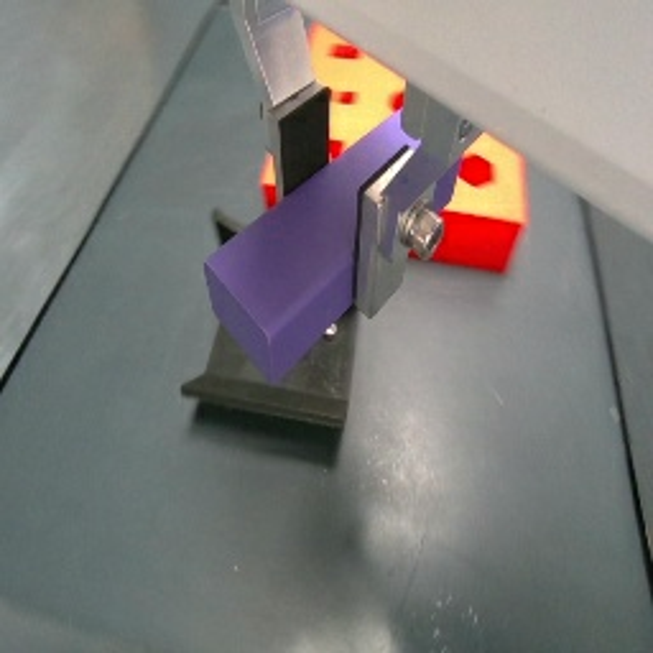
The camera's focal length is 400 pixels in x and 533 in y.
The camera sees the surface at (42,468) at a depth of 31 cm.
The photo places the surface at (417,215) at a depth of 12 cm.
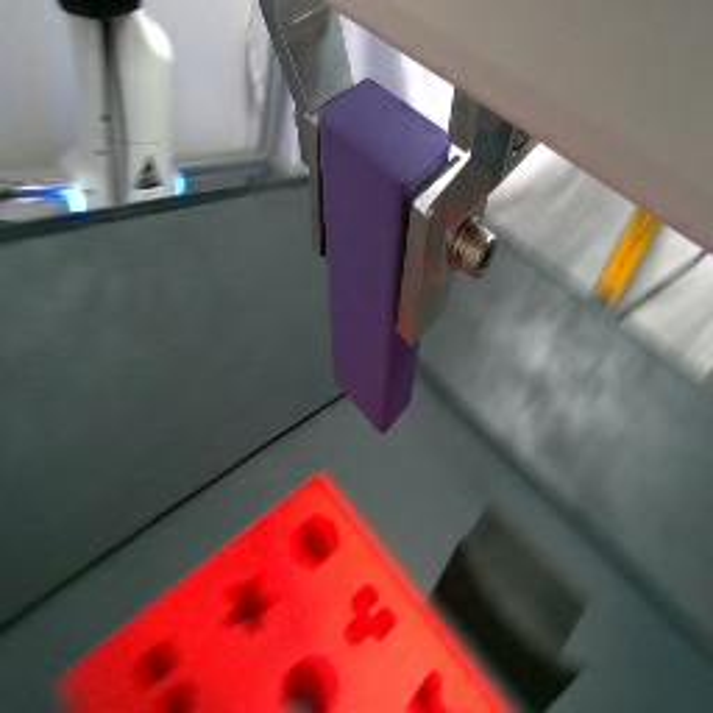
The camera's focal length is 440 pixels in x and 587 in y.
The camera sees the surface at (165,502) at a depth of 41 cm.
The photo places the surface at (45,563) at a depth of 34 cm.
